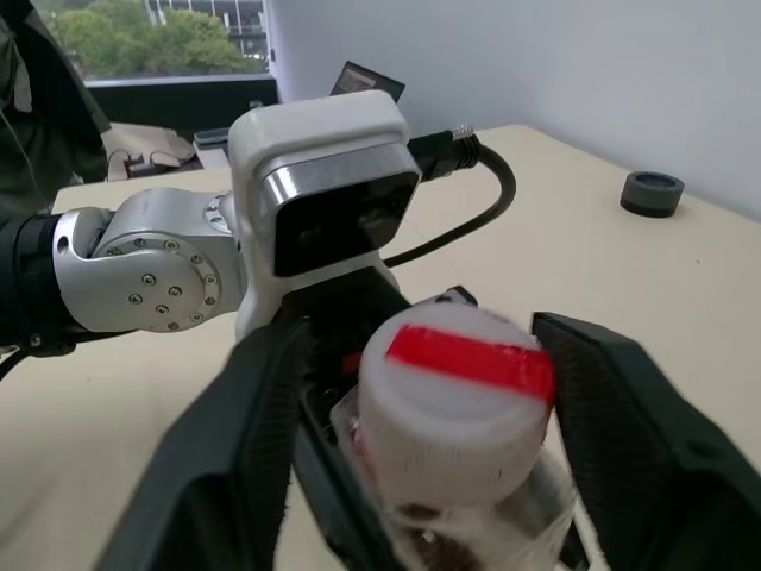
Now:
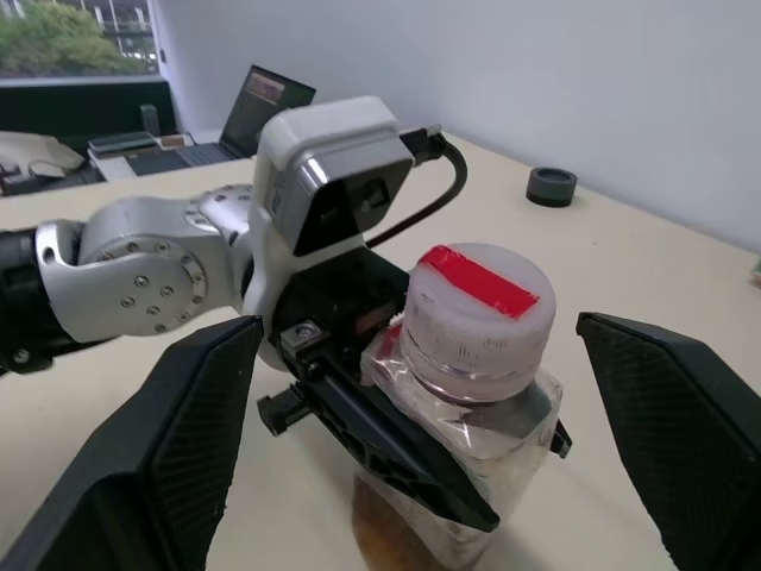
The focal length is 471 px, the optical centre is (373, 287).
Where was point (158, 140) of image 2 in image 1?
hidden
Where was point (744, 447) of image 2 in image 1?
on the gripper
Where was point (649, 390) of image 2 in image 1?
on the gripper
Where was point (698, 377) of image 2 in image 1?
on the gripper
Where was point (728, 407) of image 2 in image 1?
on the gripper
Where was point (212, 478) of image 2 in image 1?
on the gripper
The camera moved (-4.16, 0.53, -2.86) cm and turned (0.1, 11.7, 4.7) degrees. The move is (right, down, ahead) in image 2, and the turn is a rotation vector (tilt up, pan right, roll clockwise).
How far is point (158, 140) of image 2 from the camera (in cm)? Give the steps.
Match in image 1: hidden, so can't triangulate
Estimated depth ≈ 112.8 cm
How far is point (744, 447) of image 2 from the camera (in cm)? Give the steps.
Match in image 1: it moves with the camera, so can't triangulate
Estimated depth ≈ 5.9 cm
